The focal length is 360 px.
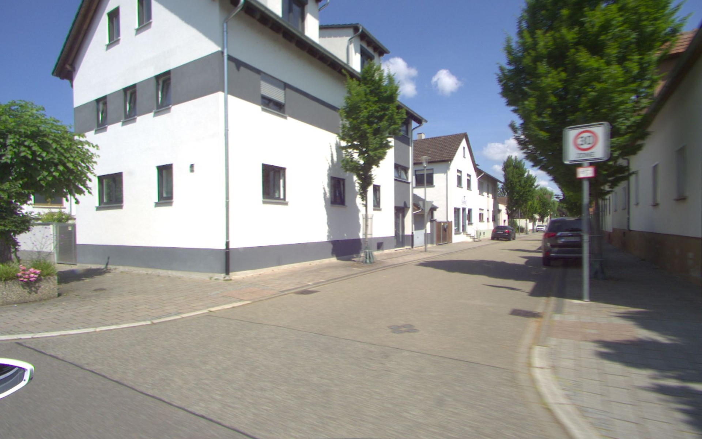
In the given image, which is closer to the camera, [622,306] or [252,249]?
[622,306]

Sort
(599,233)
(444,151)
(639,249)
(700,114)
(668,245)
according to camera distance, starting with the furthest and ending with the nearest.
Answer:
(444,151) → (639,249) → (668,245) → (599,233) → (700,114)

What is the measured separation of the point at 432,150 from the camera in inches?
1251

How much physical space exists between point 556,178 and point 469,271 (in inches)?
138

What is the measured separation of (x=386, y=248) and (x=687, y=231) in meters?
12.2

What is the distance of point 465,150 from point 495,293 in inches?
1078

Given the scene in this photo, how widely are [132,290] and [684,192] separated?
14.0m

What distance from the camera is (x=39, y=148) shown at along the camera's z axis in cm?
846

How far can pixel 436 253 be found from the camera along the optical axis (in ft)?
61.8

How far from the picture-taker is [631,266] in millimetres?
11800

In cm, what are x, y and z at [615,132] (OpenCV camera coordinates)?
(583, -197, 792)

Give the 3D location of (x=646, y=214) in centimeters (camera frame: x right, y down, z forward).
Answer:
(1094, -40, 1333)

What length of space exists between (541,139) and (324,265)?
8.08 meters

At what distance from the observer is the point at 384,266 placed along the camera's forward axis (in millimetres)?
13165

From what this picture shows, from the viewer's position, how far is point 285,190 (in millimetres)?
12466

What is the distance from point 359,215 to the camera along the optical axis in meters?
16.6

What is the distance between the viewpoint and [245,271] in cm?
1080

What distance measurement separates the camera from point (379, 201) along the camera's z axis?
18.5 metres

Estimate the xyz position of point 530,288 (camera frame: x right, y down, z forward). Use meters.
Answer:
(4.23, 1.41, 8.48)

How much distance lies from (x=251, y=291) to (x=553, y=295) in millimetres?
6831

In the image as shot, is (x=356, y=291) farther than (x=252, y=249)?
No

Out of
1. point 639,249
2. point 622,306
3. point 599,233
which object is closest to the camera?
point 622,306

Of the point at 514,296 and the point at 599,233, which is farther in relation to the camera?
the point at 599,233
